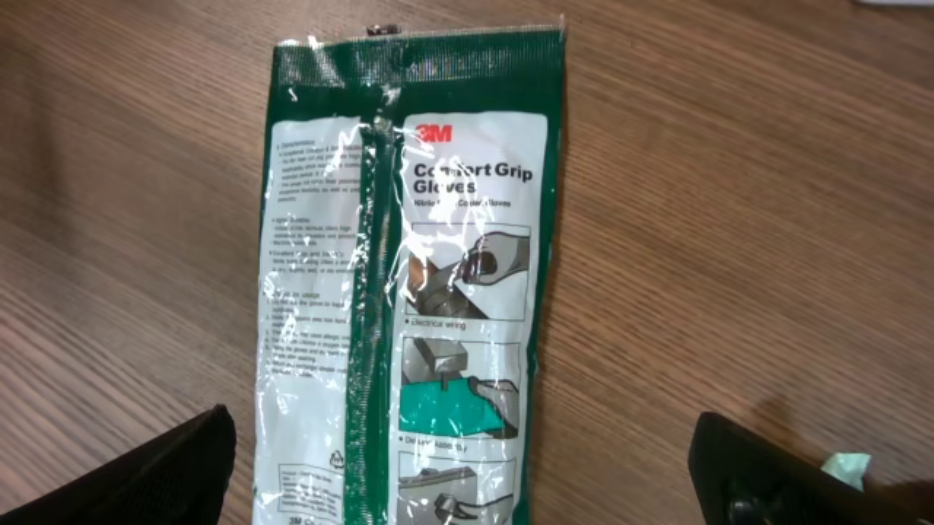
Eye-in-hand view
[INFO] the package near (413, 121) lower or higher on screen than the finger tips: higher
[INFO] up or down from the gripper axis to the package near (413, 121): up
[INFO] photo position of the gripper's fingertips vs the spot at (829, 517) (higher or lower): higher
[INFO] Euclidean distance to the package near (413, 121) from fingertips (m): 0.145
